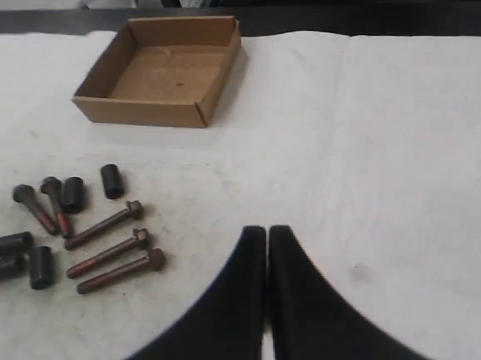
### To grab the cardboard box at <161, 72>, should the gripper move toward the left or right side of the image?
left

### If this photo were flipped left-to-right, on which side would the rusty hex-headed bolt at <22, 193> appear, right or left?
right

